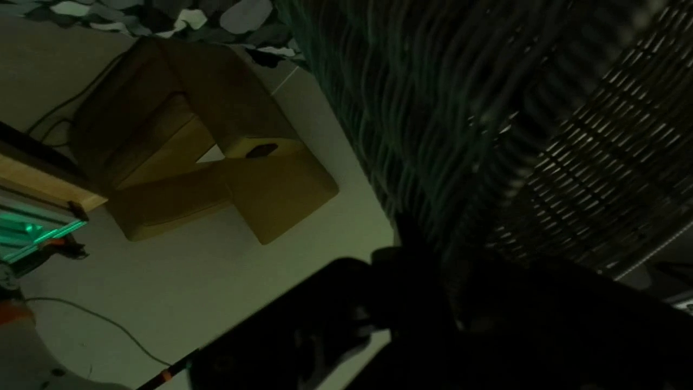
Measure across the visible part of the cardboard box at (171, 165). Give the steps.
Real size ≈ 97.6 cm
Endpoints: (109, 212), (269, 94)
Size in pixels = √((269 − 109)² + (212 − 94)²) = 199 px
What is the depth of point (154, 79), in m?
1.604
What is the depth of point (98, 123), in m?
1.790
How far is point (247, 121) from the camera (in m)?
1.708
